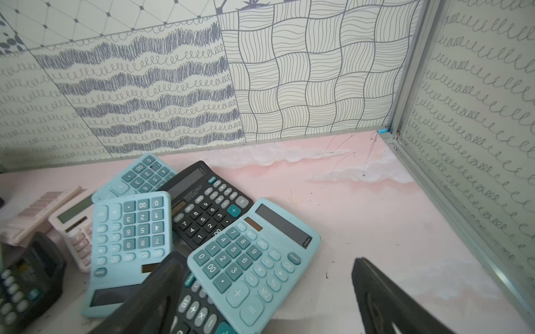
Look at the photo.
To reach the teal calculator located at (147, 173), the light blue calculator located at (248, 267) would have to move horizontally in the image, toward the left.
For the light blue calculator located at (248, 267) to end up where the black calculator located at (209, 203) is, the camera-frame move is 3.0 inches left, 2.1 inches up and 3.8 inches forward.
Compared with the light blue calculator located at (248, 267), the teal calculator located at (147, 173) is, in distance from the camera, farther.
